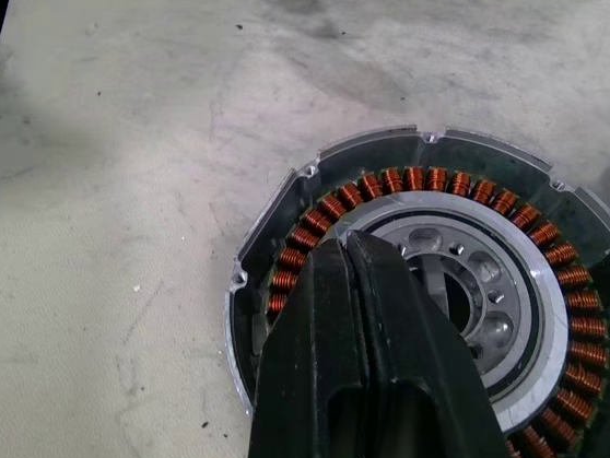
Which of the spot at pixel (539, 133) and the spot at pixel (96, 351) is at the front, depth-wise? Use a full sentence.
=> The spot at pixel (539, 133) and the spot at pixel (96, 351) differ in depth, and the closer of them is the spot at pixel (96, 351).
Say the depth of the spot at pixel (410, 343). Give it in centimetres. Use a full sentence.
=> Looking through the camera, the spot at pixel (410, 343) is about 6.2 centimeters away.
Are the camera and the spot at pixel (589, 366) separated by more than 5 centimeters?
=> yes
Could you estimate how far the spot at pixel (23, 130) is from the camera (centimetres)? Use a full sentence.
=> The camera sees the spot at pixel (23, 130) at a depth of 16.4 centimeters.
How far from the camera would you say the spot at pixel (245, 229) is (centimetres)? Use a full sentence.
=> Relative to the camera, the spot at pixel (245, 229) sits at a depth of 13.9 centimeters.
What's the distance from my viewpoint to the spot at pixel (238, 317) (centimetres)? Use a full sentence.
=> The spot at pixel (238, 317) has a depth from the camera of 10.0 centimeters.
